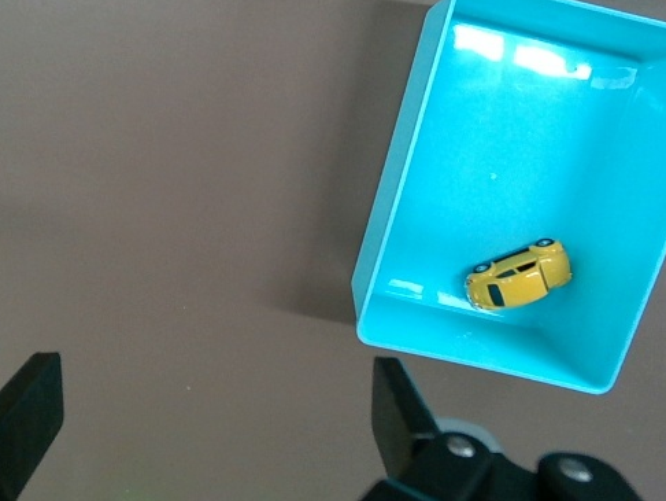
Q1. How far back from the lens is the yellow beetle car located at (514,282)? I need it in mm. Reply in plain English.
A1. In camera coordinates, the yellow beetle car located at (514,282) has a depth of 534 millimeters.

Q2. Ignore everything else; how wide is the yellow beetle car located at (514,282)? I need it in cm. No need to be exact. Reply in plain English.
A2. The yellow beetle car located at (514,282) measures 5 centimeters across.

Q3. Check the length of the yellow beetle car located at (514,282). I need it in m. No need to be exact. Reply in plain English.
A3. The longest visible dimension of the yellow beetle car located at (514,282) is 0.10 meters.

